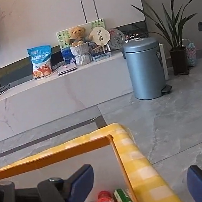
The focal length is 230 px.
- Tell me how far into the scene the spot at pixel (110,20) sits, measured from the camera. Answer in m.
- 1.77 meters
- Need the farther of the spot at pixel (178,63) and the spot at pixel (151,167) from the camera.
- the spot at pixel (178,63)
- what depth is the spot at pixel (31,109) at
Answer in m.
- 1.62 meters
- How much distance separates the camera from the spot at pixel (196,85) (m)?
- 1.51 meters
- Give the depth of the spot at pixel (83,125) relative to the camera. Answer in m.
- 1.47 meters
- Let me check the distance from the spot at pixel (178,63) to the spot at pixel (151,167). Answer in m.
- 1.53 meters
- At what distance from the camera does the spot at pixel (46,12) appear (m)?
- 1.65 meters
